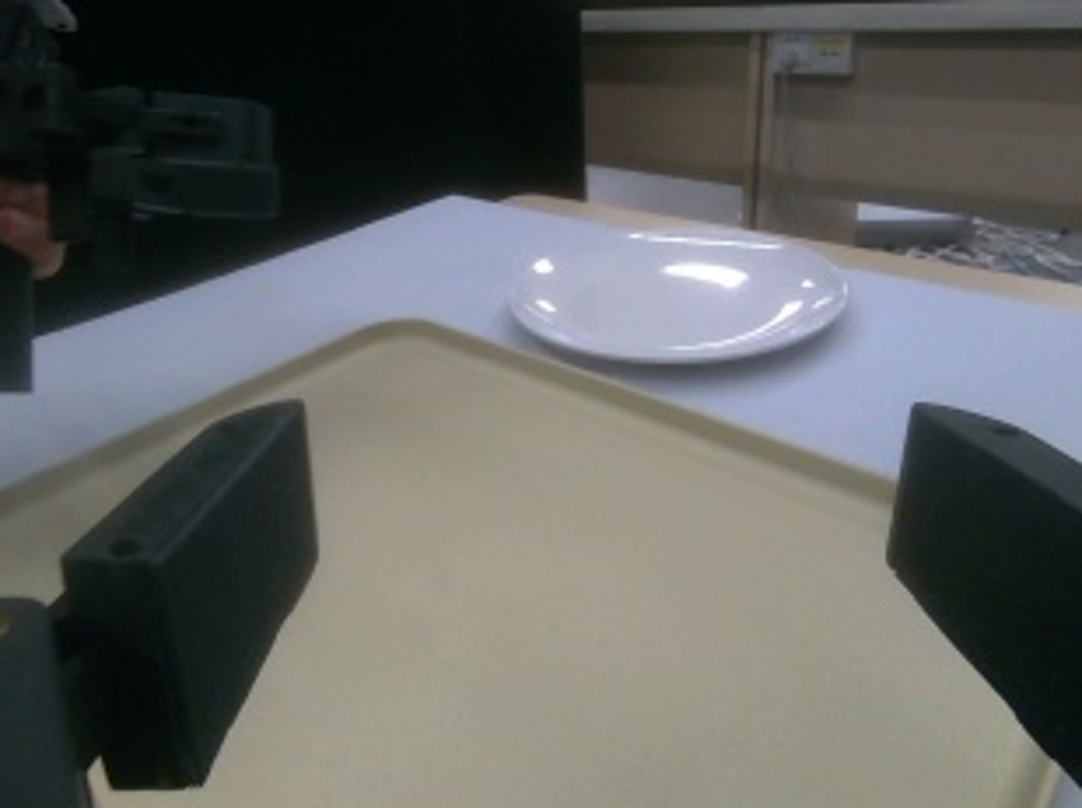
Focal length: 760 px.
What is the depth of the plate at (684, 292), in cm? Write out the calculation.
Actual size ≈ 20.1 cm
Edges: (509, 299), (845, 299)
Size in pixels = 845 - 509 = 336 px
Depth = focal length * actual size / size in pixels = 760 * 20.1 / 336 = 45.5 cm
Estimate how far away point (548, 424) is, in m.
0.37
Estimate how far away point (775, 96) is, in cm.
165.2
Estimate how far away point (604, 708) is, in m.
0.23
